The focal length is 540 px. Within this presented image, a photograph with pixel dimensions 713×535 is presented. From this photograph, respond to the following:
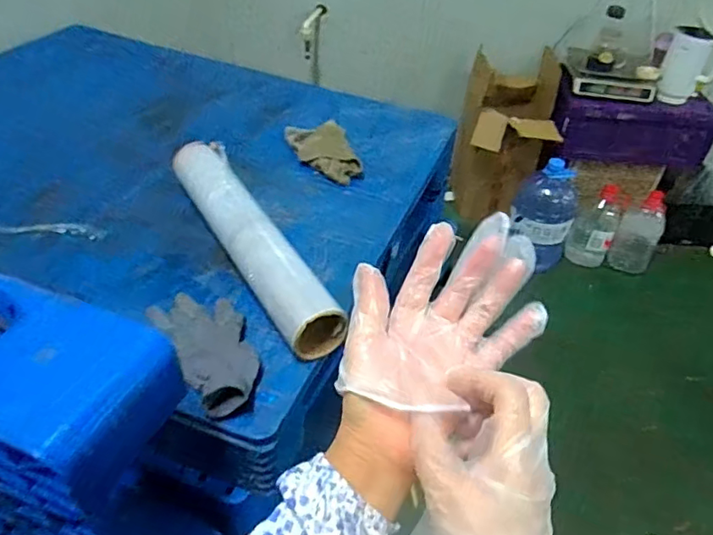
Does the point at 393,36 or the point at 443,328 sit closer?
the point at 443,328

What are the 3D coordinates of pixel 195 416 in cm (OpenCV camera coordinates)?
(-20.3, 19.0, 70.3)

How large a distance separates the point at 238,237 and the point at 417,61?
2.117 m

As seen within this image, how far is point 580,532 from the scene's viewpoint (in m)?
1.633

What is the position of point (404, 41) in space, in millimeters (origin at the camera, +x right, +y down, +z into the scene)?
(243, -1118, 2656)

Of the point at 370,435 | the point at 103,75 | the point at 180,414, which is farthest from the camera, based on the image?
the point at 103,75

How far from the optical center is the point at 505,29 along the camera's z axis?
8.338ft

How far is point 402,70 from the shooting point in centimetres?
272.8

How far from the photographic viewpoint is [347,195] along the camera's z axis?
114.3 centimetres

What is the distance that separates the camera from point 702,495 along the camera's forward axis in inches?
66.48

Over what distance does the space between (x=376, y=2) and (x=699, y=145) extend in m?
1.577

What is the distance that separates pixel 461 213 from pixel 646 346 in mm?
1026

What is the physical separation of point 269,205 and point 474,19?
195.4cm

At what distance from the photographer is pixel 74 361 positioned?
1.733 feet

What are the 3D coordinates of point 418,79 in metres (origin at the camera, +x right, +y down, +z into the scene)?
(0.326, -0.967, 2.747)

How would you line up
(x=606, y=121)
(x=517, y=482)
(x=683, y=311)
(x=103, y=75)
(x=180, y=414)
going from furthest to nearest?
(x=683, y=311) > (x=606, y=121) > (x=103, y=75) > (x=180, y=414) > (x=517, y=482)

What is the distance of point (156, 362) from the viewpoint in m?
0.546

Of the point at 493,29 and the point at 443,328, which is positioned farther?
the point at 493,29

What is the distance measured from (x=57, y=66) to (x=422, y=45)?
1.725 meters

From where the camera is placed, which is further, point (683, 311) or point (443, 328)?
point (683, 311)

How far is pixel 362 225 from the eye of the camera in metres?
1.104

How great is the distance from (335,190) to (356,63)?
1.752m

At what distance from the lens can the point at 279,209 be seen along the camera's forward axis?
1093 mm
